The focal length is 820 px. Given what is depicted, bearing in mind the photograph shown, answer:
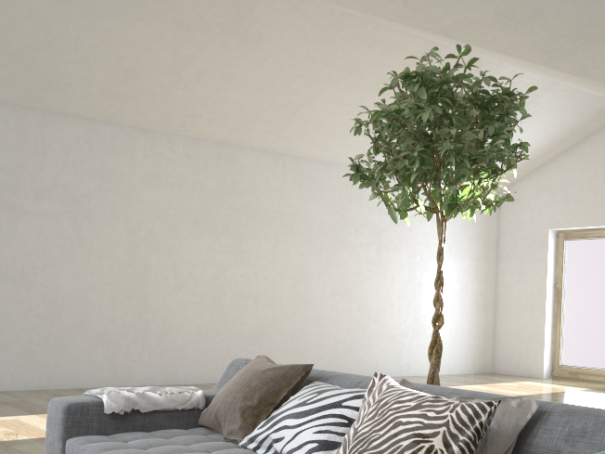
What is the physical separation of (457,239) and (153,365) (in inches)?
194

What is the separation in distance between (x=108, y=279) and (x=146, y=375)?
3.65 ft

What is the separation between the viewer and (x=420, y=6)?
659cm

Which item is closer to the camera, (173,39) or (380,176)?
(380,176)

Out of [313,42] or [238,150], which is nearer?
[313,42]

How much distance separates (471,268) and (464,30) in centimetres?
592

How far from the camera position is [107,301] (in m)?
8.94

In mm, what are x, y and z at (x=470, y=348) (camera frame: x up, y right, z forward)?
(-1793, 2488, 11940)

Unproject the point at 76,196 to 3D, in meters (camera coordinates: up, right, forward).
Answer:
(0.29, -2.28, 8.85)

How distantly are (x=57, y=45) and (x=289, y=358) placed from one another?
174 inches

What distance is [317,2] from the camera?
768cm

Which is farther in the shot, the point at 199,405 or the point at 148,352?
the point at 148,352

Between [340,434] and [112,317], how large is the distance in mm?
6590

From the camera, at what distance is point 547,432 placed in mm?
2277

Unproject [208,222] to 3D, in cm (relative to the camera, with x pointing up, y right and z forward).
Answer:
(4, -106, 966)

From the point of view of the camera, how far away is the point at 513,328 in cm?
1194

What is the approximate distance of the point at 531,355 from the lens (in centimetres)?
1160

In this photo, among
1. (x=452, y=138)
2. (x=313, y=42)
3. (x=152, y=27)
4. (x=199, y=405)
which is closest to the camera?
(x=452, y=138)

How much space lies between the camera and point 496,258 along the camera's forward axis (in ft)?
40.5

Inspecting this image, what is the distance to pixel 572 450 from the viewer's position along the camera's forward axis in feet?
7.14

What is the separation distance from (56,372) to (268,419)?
6.14 meters

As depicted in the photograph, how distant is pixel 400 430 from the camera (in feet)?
7.41

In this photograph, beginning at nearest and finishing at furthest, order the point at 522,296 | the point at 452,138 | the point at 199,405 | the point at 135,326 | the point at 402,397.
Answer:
the point at 402,397 < the point at 452,138 < the point at 199,405 < the point at 135,326 < the point at 522,296
